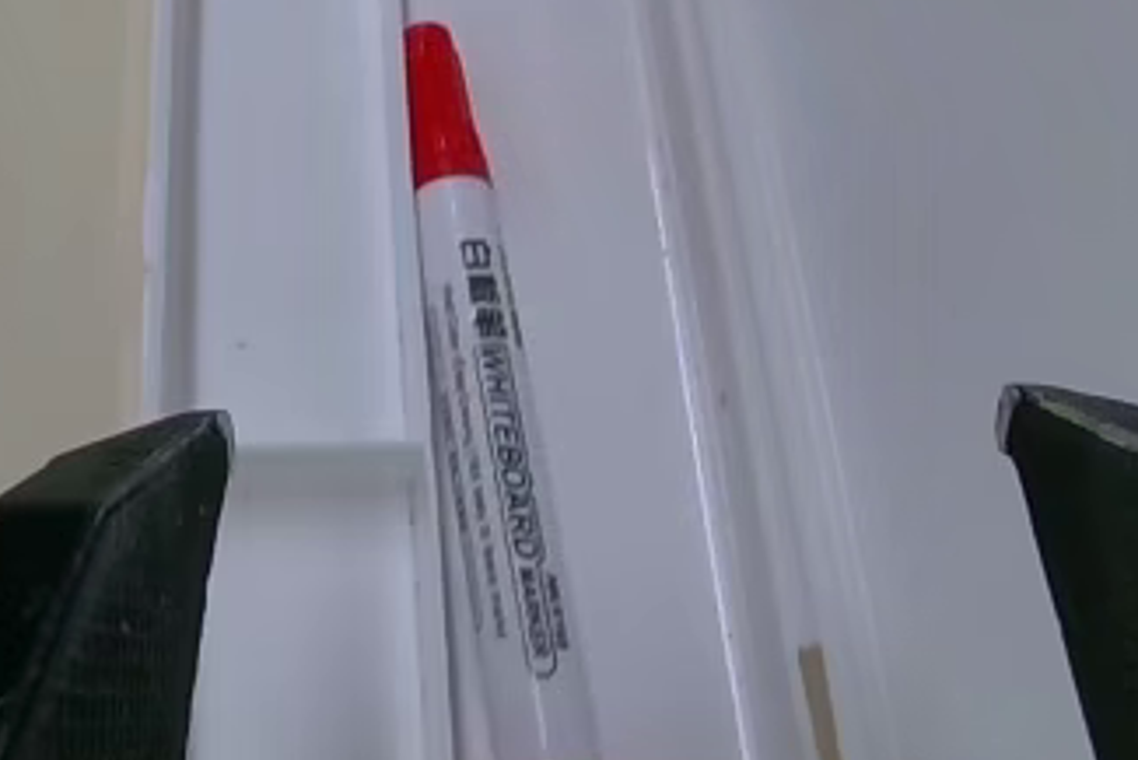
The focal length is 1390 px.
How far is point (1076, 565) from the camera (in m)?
0.094
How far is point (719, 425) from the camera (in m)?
0.209
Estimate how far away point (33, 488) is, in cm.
8.3
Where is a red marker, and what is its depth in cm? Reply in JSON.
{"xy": [502, 537], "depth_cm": 18.8}
